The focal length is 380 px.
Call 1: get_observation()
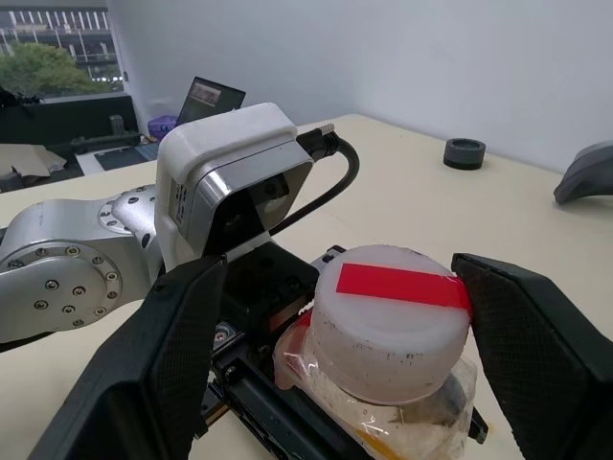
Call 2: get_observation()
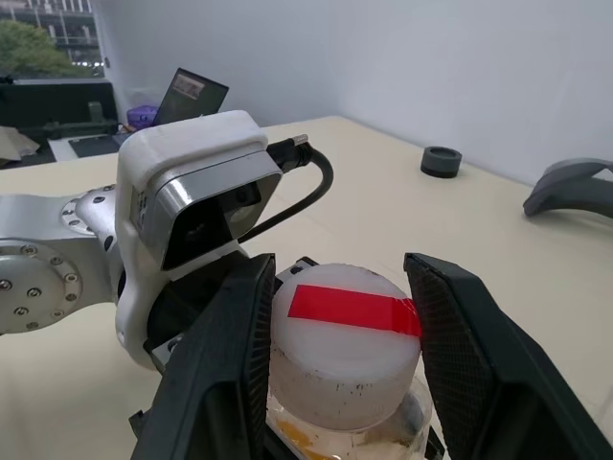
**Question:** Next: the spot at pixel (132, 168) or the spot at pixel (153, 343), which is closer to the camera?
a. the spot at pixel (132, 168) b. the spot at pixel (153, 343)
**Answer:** a

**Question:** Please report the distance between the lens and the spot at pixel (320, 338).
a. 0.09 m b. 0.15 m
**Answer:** a

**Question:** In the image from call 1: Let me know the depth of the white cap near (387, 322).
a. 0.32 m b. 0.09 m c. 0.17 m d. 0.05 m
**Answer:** b

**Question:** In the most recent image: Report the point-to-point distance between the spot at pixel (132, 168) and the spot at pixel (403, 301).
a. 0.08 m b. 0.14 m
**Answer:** a

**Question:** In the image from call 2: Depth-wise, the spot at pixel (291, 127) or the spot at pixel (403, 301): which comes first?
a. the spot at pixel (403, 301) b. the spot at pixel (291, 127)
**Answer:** a

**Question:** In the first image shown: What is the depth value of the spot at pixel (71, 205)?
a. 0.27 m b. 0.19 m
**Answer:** b

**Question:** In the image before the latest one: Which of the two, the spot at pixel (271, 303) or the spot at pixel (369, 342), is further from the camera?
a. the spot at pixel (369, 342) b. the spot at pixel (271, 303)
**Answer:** b

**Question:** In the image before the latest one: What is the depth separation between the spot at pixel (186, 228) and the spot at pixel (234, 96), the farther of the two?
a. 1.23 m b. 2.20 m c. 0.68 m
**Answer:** c

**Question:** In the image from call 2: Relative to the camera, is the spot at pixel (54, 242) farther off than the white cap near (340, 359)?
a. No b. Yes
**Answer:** b

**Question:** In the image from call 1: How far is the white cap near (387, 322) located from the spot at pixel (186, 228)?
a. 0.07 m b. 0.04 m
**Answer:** a

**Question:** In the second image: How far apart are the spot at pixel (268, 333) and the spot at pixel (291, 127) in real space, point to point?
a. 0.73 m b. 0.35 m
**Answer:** a

